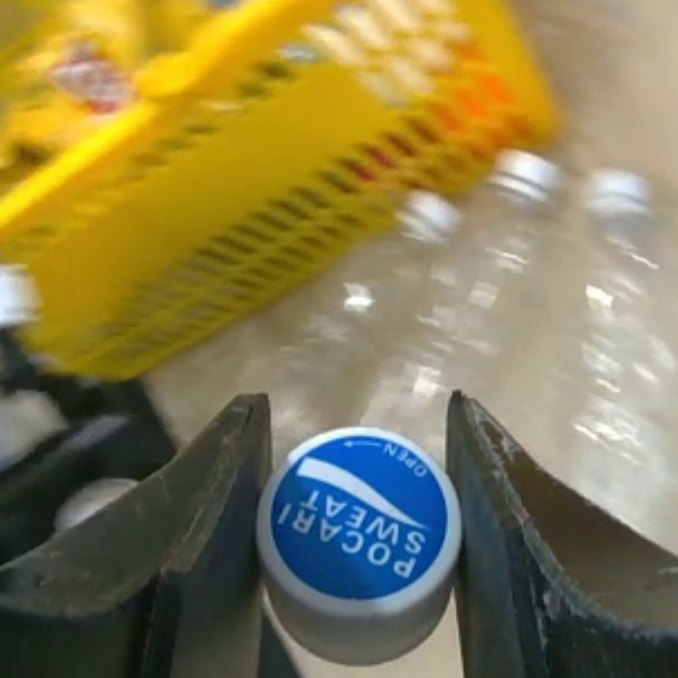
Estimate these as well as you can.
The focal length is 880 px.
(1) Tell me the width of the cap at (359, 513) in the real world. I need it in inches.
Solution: 1.0 inches or so.
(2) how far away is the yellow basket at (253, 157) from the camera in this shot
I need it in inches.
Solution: 17.9 inches from the camera.
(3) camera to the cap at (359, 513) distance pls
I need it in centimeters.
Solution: Estimated at 11.4 centimeters.
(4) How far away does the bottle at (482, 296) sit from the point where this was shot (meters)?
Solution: About 0.538 meters.
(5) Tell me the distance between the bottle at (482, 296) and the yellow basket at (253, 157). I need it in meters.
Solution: Roughly 0.168 meters.
